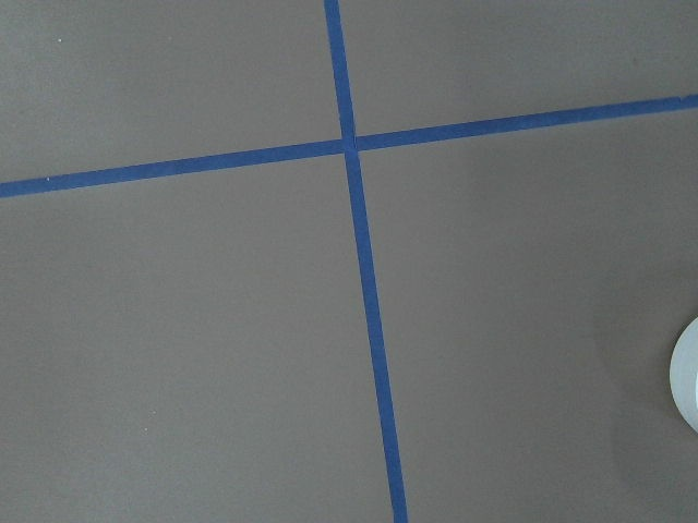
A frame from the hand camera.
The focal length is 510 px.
The estimated depth of the surface at (242,466) from the camera is 350 millimeters.
A straight line from the surface at (466,126) to the surface at (491,404) would be 194 millimeters long.
From the lens, the surface at (268,218) is about 347 millimeters away.
The distance between the camera and the surface at (491,404) comes out to 353 millimeters.
From where the picture was taken, the surface at (426,362) is about 352 millimeters away.
distance from the surface at (4,120) to the surface at (268,218) is roughly 190 millimeters
Going straight from the surface at (508,286) to the surface at (426,362) covers 78 millimeters.
